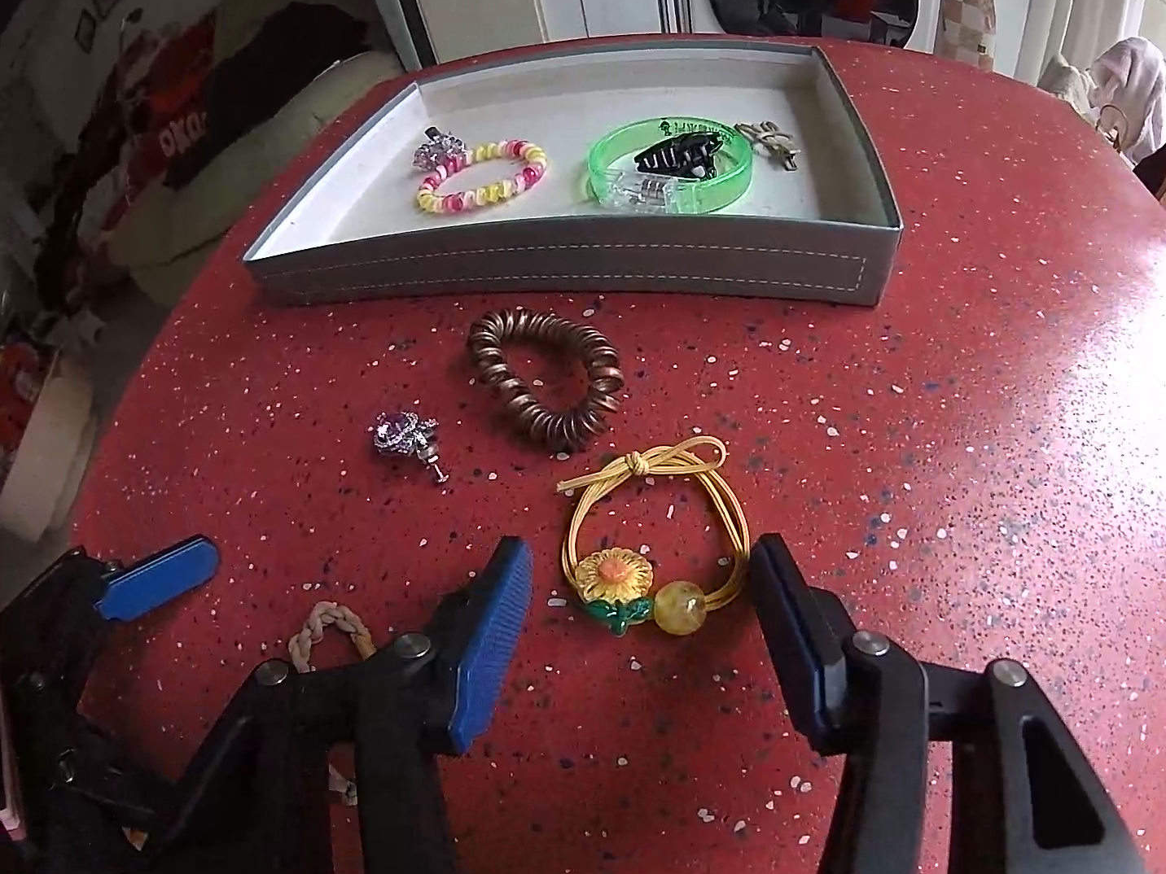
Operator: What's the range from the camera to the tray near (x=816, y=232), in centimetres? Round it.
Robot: 14 centimetres
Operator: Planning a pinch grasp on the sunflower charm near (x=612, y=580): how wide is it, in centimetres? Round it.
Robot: 2 centimetres
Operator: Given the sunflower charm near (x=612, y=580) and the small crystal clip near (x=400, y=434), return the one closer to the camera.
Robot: the sunflower charm
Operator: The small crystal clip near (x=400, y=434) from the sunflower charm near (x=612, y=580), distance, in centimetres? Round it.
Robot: 9 centimetres
